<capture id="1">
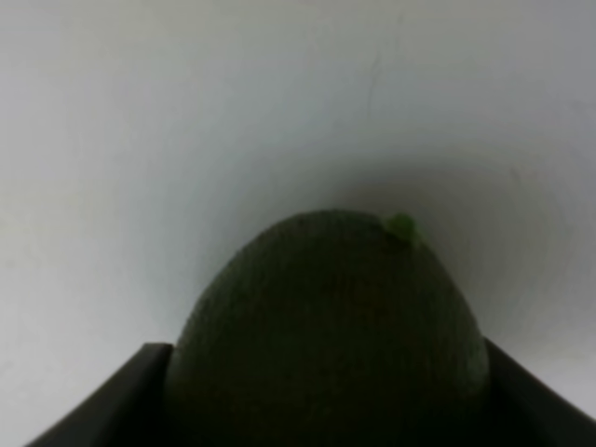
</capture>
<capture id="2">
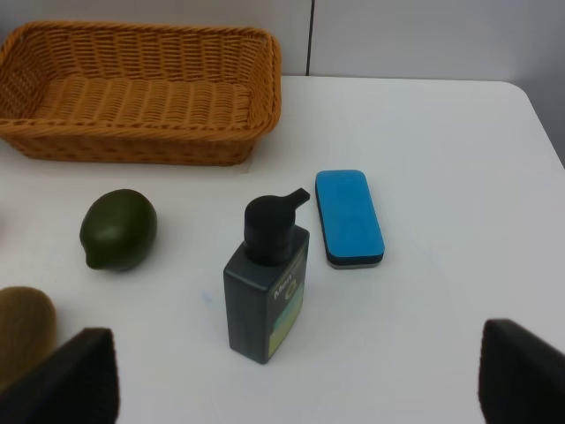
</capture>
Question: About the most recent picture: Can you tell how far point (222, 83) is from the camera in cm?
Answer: Around 64.3 cm

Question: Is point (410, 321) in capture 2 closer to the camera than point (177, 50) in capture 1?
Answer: No

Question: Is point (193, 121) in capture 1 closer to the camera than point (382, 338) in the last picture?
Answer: Yes

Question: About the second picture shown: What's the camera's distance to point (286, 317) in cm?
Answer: Around 38.6 cm

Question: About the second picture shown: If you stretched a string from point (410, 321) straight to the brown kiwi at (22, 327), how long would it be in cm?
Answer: Around 28.7 cm

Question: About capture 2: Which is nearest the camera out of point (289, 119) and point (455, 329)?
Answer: Point (455, 329)

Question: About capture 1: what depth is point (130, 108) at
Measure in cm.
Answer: Around 12.6 cm

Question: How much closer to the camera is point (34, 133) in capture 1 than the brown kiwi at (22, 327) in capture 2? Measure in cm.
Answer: 23.4 cm

